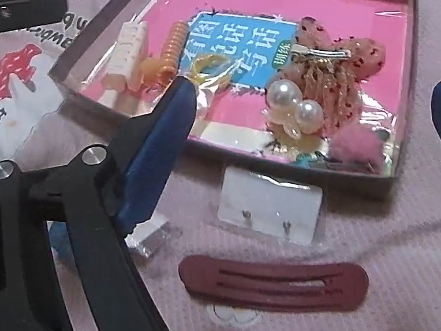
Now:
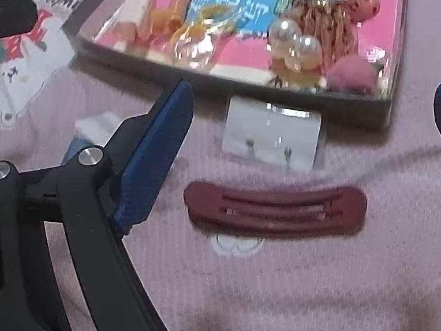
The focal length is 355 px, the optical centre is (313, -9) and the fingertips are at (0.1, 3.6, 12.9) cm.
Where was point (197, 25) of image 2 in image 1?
[191, 78]
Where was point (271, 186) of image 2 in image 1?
[269, 260]
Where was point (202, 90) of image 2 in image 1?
[196, 155]
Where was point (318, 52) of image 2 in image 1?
[320, 117]
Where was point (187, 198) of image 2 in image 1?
[182, 272]
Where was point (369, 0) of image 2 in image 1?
[375, 54]
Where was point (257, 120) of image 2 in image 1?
[255, 192]
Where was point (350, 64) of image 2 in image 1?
[354, 134]
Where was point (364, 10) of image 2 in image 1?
[369, 66]
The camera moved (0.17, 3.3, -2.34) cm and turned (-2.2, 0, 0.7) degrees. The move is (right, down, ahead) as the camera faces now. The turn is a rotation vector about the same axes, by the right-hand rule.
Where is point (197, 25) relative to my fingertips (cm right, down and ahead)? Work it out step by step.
Same point in image 1: (191, 78)
Lens distortion: too large to triangulate
Depth by eye ≈ 30.1 cm
Right of the camera ≈ -10.3 cm
Down from the camera ≈ 3.0 cm
Offset = (right, down, depth) - fingertips = (-10.3, 3.0, 30.1) - (0.1, 3.6, 12.9) = (-10.4, -0.6, 17.2) cm
Would the fingertips close on that exact spot? no
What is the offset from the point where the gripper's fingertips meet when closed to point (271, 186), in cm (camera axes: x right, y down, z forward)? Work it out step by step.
Same point in image 1: (269, 260)
Lens distortion: too large to triangulate
Depth by eye ≈ 19.8 cm
Right of the camera ≈ -2.6 cm
Down from the camera ≈ 12.3 cm
Offset = (right, down, depth) - fingertips = (-2.6, 12.3, 19.8) - (0.1, 3.6, 12.9) = (-2.7, 8.7, 6.9) cm
Would the fingertips close on that exact spot? no
